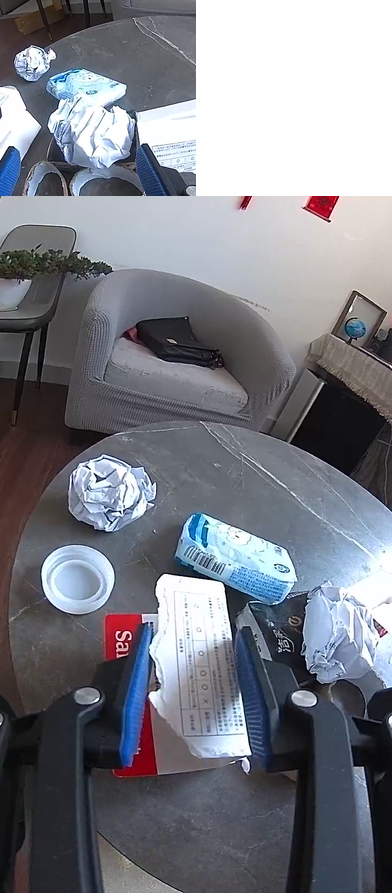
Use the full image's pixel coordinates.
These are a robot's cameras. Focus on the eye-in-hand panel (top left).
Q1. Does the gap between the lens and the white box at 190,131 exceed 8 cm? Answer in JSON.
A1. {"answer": true}

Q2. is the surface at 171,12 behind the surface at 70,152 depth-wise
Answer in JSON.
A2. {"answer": true}

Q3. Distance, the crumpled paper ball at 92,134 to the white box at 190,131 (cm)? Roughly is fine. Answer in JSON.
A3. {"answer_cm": 7}

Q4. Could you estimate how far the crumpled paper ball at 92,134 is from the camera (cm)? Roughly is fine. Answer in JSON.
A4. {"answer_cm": 15}

